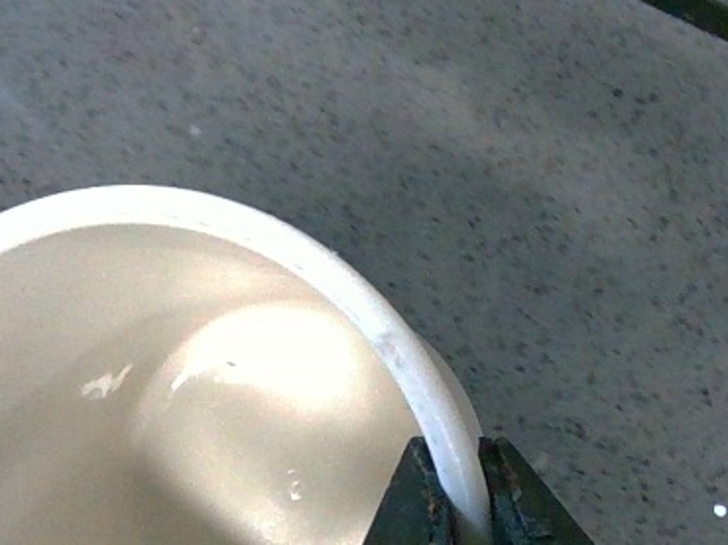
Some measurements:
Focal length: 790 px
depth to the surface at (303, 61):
26.5 cm
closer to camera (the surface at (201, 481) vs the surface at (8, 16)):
the surface at (201, 481)
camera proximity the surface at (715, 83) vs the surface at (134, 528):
the surface at (134, 528)
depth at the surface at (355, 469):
15.3 cm
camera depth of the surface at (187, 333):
15.3 cm
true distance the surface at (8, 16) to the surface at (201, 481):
20.4 cm
